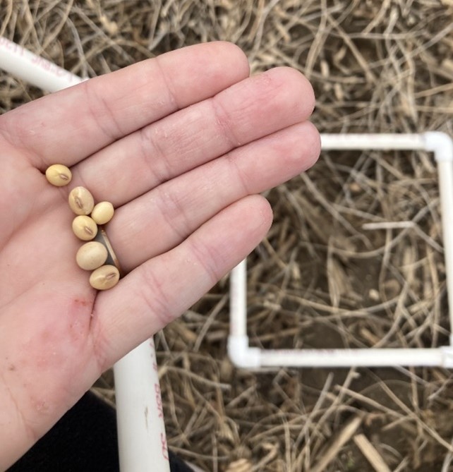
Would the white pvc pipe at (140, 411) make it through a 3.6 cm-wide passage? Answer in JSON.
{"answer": true}

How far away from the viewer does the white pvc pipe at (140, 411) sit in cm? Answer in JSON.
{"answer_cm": 46.4}

